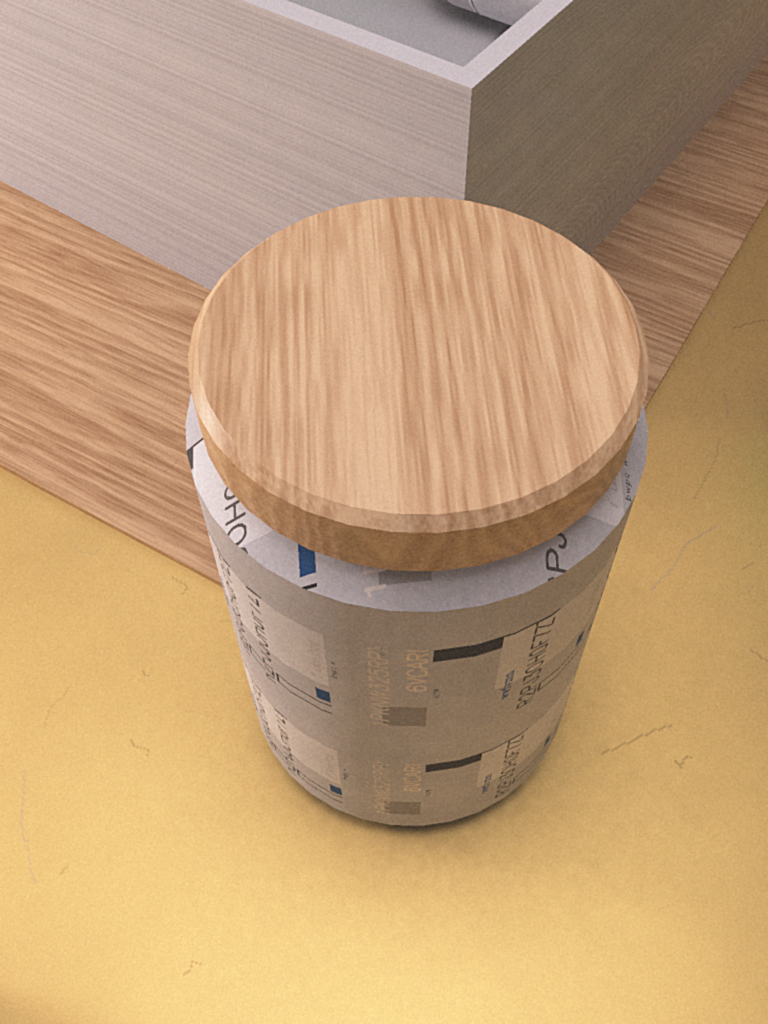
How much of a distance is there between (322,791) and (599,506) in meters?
0.119

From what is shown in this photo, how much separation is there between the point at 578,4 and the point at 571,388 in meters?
0.158

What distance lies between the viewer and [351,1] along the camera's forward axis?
491 millimetres

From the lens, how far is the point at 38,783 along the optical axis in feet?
0.883

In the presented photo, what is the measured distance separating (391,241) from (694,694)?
164 mm

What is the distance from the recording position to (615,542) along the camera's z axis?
0.601 ft

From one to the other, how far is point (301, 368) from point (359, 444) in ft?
0.063

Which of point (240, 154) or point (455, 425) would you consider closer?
point (455, 425)

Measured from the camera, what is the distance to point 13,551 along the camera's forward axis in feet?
1.024

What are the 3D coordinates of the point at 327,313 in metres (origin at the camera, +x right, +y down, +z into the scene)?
(-0.010, -0.035, 0.176)

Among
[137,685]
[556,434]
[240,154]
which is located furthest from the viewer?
[240,154]

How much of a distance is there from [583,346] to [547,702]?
0.086 meters

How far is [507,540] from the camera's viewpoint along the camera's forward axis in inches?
6.20

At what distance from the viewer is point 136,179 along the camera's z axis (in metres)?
0.355

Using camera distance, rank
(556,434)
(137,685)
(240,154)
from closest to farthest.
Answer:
(556,434)
(137,685)
(240,154)

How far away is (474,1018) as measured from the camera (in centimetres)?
23.5

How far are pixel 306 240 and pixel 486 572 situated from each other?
72 mm

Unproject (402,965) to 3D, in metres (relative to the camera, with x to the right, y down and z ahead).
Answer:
(0.004, 0.110, 0.242)

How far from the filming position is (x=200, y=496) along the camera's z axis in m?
0.179

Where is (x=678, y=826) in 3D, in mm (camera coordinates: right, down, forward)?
(77, 82, 261)

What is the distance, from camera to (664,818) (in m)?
0.262

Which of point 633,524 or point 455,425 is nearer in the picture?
point 455,425
